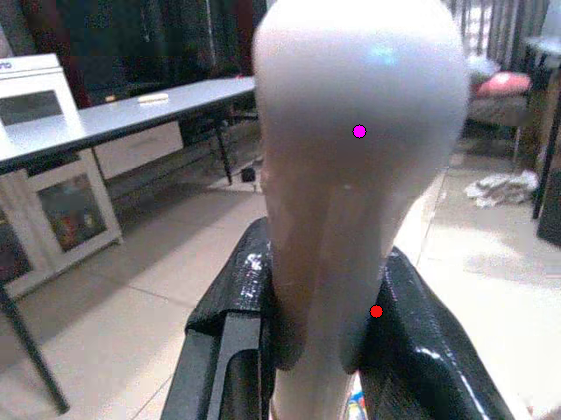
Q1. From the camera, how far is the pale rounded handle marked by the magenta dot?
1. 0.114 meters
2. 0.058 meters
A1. 2.

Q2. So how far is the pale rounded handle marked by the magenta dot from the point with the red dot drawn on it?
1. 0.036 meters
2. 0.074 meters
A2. 1.

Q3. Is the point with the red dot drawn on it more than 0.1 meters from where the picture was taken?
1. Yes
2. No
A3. 2.

